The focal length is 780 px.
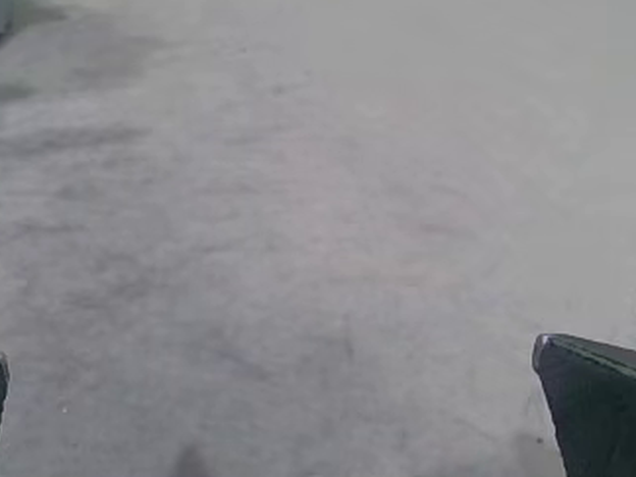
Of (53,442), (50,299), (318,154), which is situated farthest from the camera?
(318,154)

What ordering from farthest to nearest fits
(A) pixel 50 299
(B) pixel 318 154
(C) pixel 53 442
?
1. (B) pixel 318 154
2. (A) pixel 50 299
3. (C) pixel 53 442

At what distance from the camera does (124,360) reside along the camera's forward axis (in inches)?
7.15

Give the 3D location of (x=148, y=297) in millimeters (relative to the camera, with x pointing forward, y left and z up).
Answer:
(200, 45, -15)

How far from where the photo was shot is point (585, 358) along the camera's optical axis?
0.10m

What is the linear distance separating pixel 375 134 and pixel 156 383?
12.7 centimetres

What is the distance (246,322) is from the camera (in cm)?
19.3

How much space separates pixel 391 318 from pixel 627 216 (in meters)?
0.08

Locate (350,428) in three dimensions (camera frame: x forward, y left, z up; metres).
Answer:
(0.167, -0.007, -0.041)

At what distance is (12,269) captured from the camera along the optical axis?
0.21 meters

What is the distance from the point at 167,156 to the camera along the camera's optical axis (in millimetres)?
258

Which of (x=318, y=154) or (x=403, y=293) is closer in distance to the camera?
(x=403, y=293)

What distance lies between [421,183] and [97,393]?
0.391ft

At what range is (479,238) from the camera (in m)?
0.22

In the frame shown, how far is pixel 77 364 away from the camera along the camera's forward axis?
181 mm

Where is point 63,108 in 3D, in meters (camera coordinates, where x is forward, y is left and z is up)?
(0.286, 0.095, 0.049)

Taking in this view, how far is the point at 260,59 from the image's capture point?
0.31 meters

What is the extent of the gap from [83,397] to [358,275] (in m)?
0.08

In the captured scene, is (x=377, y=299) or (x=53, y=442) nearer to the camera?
(x=53, y=442)

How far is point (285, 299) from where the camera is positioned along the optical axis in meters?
0.20

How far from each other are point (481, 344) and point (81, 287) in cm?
10.4

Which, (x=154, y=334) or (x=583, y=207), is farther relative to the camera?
(x=583, y=207)

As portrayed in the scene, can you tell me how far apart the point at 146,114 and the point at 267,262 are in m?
0.10
